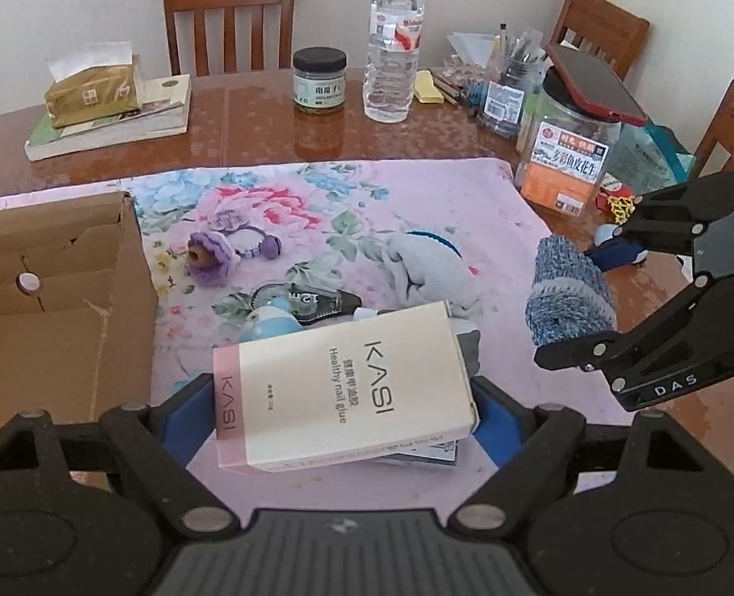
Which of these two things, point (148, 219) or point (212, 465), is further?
point (148, 219)

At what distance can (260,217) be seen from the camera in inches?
17.20

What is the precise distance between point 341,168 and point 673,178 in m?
0.53

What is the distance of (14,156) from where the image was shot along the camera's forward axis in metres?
0.50

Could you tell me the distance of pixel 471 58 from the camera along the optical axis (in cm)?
108.9

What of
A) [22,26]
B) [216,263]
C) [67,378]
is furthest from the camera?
[22,26]

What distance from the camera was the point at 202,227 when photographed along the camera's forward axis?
0.42 metres

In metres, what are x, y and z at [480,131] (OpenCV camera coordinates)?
(0.158, -0.225, 0.595)

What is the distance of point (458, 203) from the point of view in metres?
0.47

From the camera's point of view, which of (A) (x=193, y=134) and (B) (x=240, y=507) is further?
(A) (x=193, y=134)

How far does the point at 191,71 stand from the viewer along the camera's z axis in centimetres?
117.6

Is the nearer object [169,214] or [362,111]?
[169,214]

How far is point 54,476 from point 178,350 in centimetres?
28.3

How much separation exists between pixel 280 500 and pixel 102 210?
229 mm

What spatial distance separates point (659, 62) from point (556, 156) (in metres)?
0.93

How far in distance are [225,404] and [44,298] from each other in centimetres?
29.8

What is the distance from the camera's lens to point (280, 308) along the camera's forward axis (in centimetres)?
31.2

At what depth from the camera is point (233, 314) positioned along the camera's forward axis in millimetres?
356

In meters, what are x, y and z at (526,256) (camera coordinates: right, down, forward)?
(0.152, -0.039, 0.425)

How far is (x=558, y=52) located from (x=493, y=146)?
168 millimetres

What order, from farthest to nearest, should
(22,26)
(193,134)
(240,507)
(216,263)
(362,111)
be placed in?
(22,26)
(362,111)
(193,134)
(216,263)
(240,507)

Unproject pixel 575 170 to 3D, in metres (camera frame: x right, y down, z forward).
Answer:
(0.215, -0.128, 0.429)

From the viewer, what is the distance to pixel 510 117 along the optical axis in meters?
0.56
